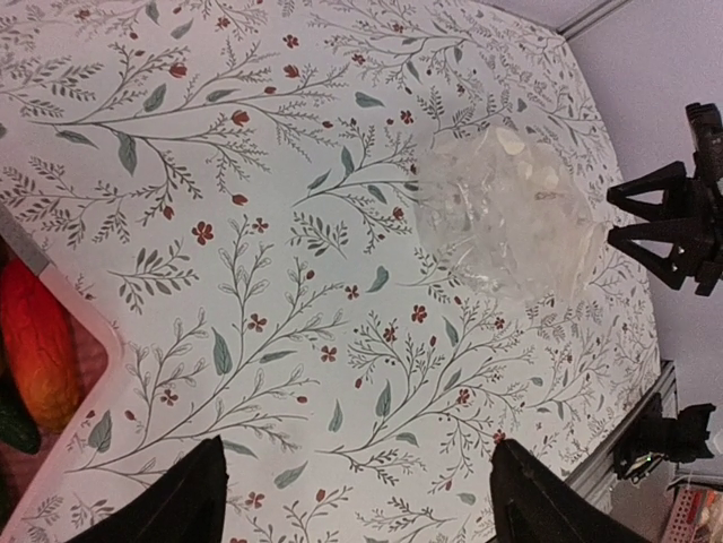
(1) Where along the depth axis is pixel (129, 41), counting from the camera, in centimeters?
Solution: 26.3 cm.
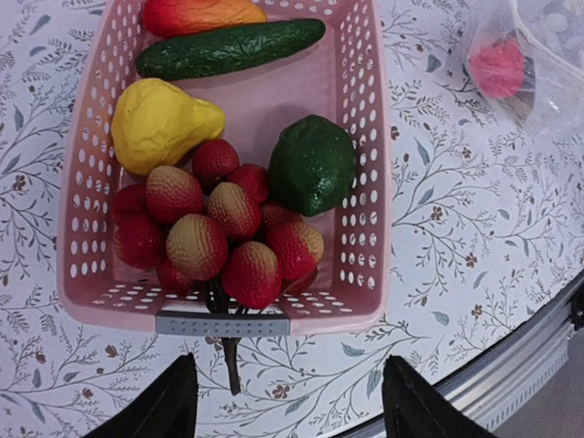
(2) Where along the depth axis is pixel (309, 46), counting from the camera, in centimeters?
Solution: 26.0 cm.
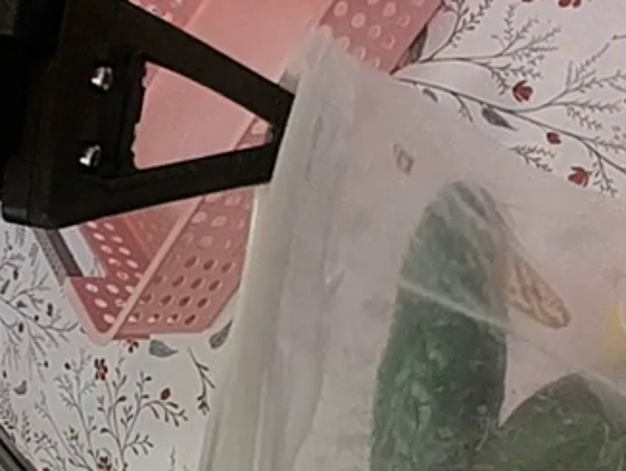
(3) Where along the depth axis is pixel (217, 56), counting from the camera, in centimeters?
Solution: 16.6 cm.
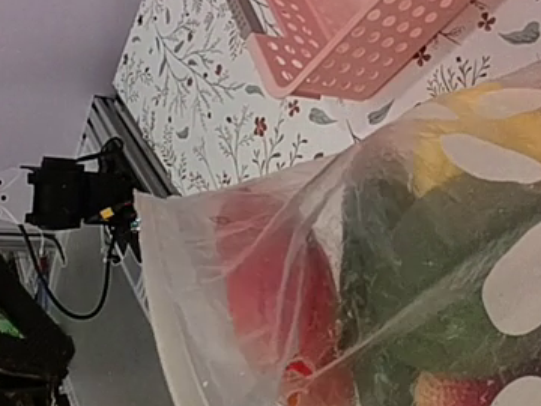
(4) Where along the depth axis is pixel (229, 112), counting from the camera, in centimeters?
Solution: 50.9 cm.
